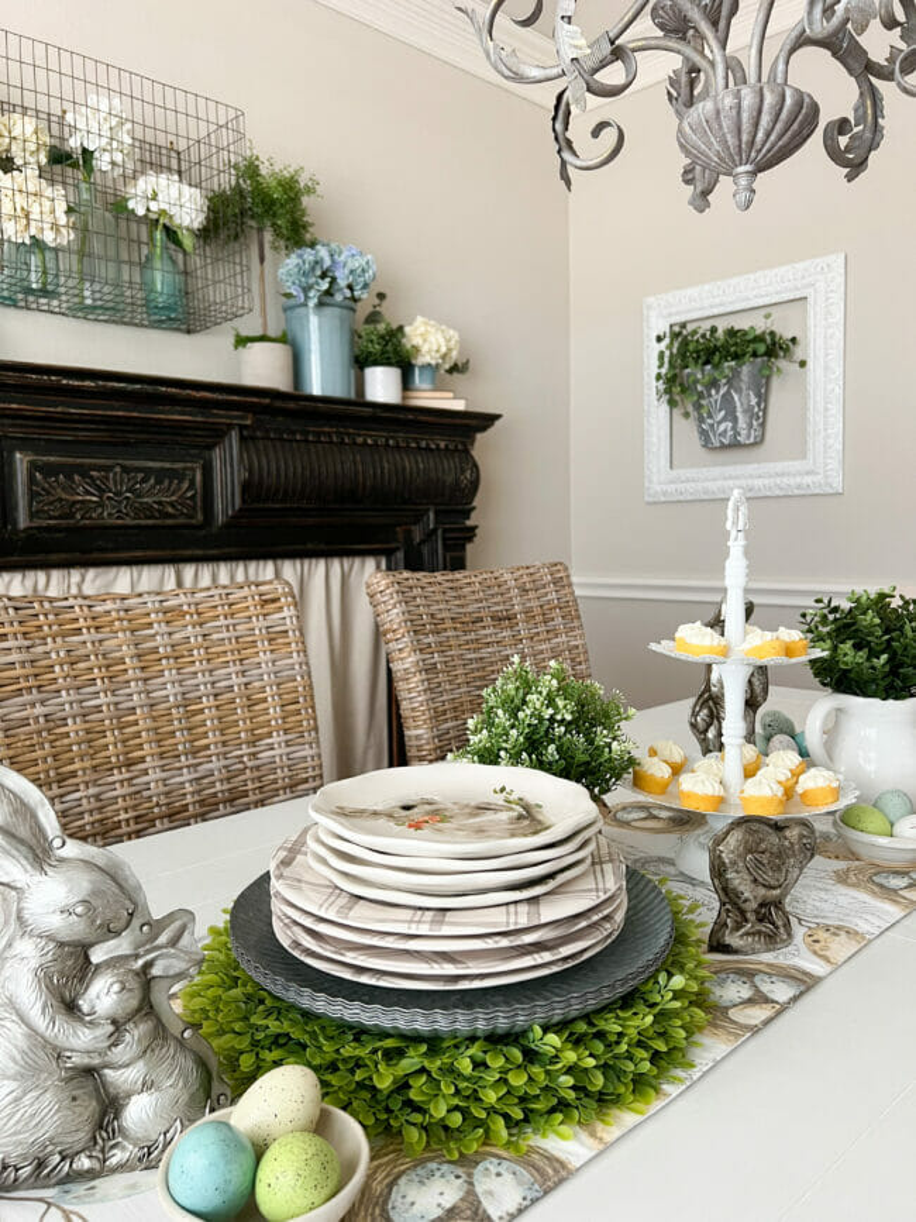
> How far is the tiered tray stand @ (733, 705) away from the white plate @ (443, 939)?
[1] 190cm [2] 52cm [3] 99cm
[2]
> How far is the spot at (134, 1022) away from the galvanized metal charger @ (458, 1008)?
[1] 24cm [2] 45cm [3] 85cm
[1]
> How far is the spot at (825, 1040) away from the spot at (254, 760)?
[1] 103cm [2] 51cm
[1]
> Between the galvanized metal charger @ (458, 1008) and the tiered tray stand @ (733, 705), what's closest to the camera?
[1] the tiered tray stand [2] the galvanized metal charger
[2]
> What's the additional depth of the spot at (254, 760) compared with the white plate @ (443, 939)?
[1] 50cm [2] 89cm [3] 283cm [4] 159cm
[2]
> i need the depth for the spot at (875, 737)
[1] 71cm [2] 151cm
[2]
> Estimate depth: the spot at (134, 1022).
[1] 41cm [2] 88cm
[2]
